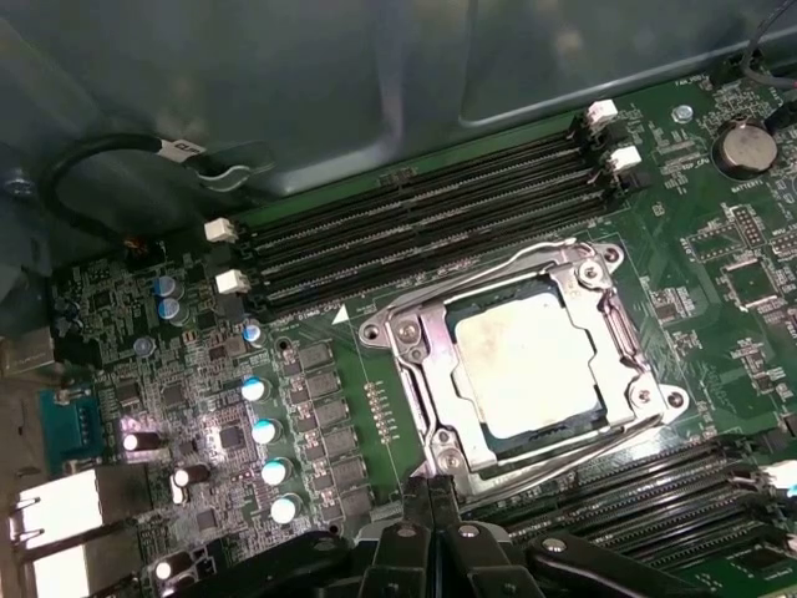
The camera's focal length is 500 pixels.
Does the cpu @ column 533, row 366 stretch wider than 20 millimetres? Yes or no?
Yes.

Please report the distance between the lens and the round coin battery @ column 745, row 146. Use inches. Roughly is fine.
7 inches.

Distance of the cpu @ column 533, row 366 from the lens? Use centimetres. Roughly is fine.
17 centimetres.

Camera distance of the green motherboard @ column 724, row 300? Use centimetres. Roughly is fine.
18 centimetres.

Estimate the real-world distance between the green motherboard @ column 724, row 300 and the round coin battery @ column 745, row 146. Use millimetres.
62 millimetres.

